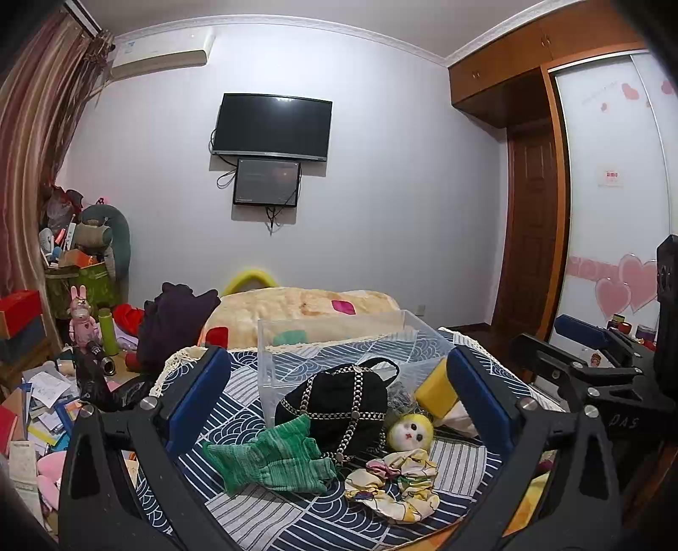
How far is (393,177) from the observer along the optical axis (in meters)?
1.743

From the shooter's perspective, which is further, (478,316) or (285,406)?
(478,316)

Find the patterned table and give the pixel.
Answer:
(263, 516)

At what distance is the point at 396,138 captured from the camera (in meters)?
1.692

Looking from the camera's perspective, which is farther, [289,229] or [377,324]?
[289,229]

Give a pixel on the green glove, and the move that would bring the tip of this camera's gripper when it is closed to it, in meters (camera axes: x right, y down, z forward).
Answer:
[271,459], offset (-0.058, 0.125, 0.047)

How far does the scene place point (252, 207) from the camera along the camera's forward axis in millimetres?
1524

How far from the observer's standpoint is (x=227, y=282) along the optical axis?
157.2 centimetres

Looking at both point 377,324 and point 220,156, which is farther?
point 220,156

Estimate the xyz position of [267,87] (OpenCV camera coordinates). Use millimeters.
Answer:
(-484, -1251, 1369)

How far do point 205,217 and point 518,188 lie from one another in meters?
2.544

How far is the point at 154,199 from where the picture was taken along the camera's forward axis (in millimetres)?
1314

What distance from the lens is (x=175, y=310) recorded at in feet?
2.287

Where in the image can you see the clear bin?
[339,339]

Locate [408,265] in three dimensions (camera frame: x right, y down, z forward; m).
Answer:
(0.517, -0.066, 1.914)

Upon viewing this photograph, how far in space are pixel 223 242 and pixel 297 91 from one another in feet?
3.699

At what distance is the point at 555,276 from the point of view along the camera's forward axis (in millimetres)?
1043

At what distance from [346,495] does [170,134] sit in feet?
6.252

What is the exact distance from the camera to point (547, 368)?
105mm

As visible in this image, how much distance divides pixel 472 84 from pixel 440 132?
540mm
